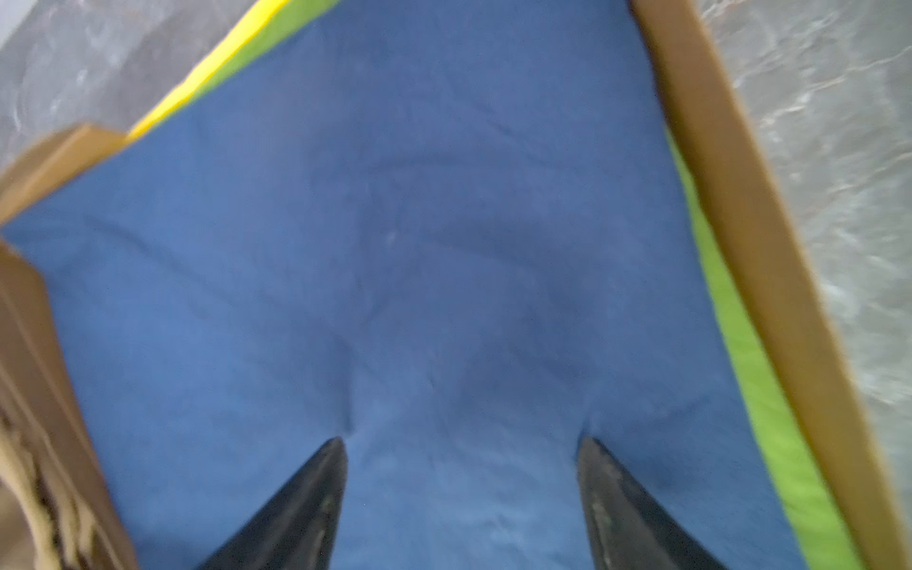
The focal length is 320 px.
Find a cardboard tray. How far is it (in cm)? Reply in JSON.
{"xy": [812, 369], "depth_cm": 7.2}
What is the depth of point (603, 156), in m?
0.076
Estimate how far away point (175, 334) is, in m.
0.100
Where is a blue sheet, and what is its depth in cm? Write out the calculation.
Position in the image: (387, 254)
Endpoints: (90, 433), (694, 246)
Apparent span = √((694 − 90)² + (433 − 246)²) = 632 px
Real span ≈ 18.9 cm
Distance from the camera = focal length × real span ÷ apparent span = 320 × 18.9 ÷ 632 = 9.6 cm
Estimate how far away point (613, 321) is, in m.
0.082
